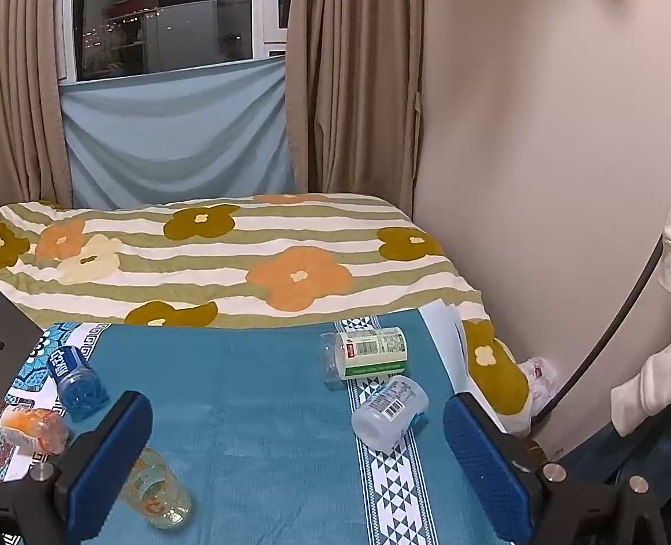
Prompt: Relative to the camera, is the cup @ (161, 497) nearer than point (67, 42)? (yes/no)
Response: Yes.

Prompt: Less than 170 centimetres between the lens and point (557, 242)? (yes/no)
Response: Yes.

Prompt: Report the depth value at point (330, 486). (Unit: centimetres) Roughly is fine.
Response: 32 centimetres.

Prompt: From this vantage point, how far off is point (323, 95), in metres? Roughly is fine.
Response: 1.34 metres.

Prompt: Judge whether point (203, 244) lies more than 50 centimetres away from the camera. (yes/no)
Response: Yes.

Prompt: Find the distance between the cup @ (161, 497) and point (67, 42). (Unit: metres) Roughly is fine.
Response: 1.75 metres.

